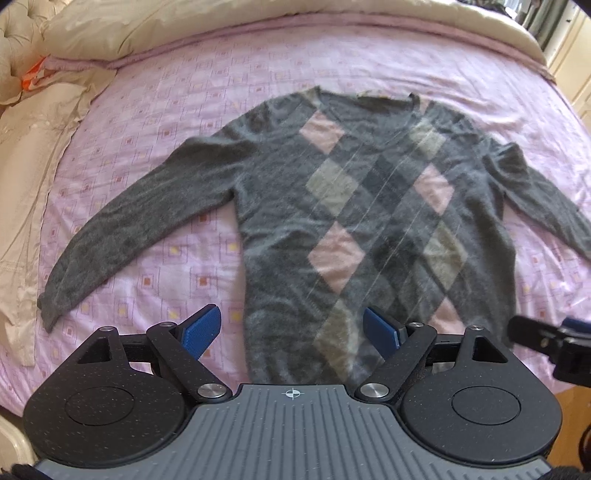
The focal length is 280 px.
Operator: Under 60 centimetres from the camera, the point at [292, 303]? Return a boolean.
Robot: True
Operator: How much distance separates the camera from the point at [336, 290]?
Robot: Roughly 29.5 centimetres
Operator: Report the depth value at the point at [305, 93].
Robot: Roughly 40.0 centimetres
